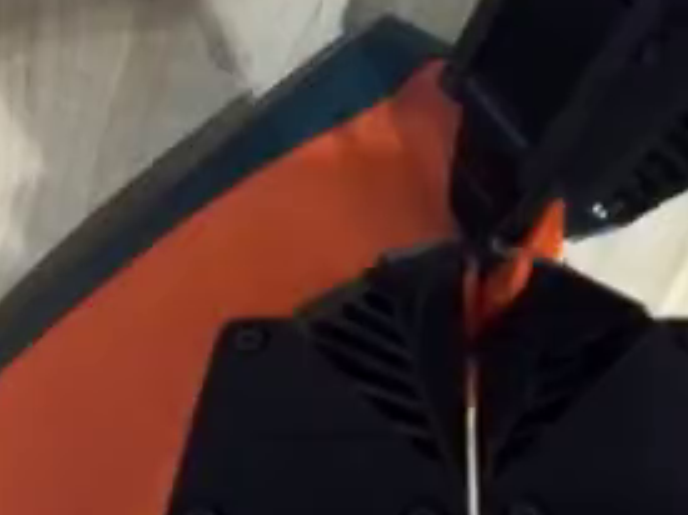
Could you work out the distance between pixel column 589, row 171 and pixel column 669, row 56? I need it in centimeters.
3.7 cm
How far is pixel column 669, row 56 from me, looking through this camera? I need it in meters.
0.146 m
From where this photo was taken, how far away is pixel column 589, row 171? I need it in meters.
0.179 m
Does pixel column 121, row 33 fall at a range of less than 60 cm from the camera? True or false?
true
